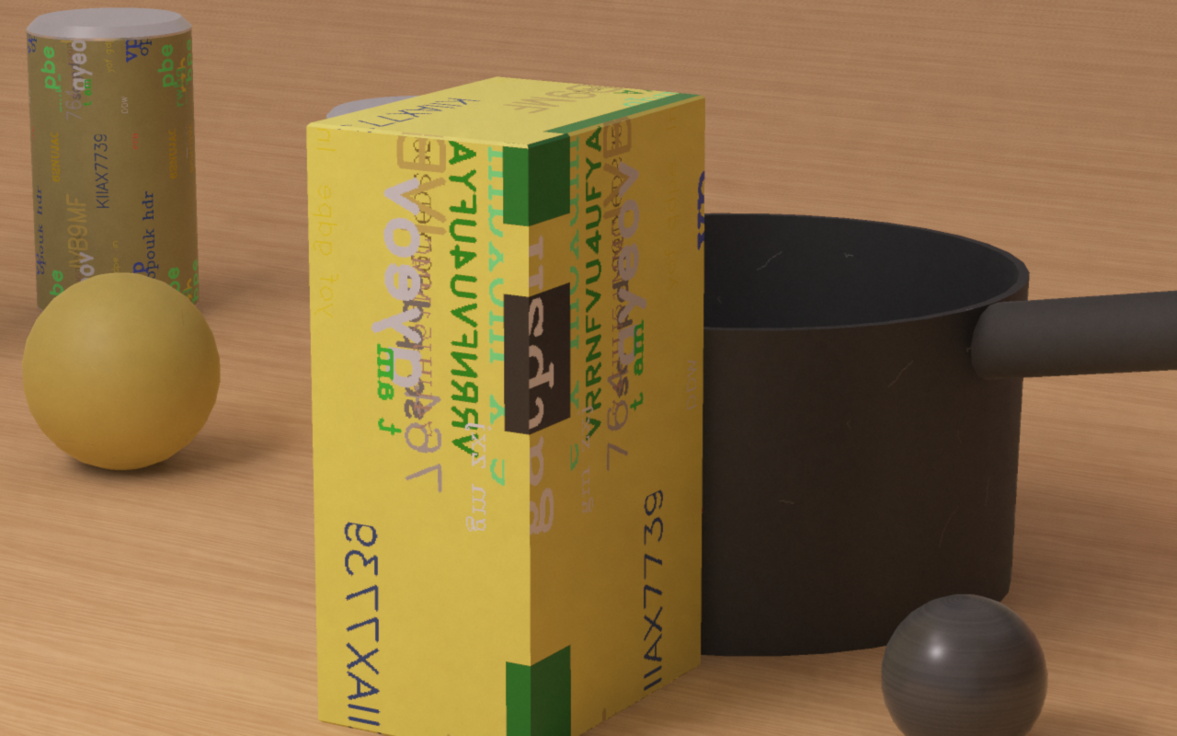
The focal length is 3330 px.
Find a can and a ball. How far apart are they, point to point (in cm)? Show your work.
Can: at (112, 147), depth ≈ 132.2 cm
Ball: at (964, 670), depth ≈ 83.6 cm
Gap across the image ≈ 32.7 cm
Depth gap = 132.2 - 83.6 = 48.6 cm
Total distance = √(gap across the image² + depth gap²) = √(32.7² + 48.6²) = 58.6 cm
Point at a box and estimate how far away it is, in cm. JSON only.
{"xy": [506, 406], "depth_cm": 83.6}
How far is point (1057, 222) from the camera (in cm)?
155.9
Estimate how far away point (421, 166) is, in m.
0.834
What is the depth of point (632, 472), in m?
0.884
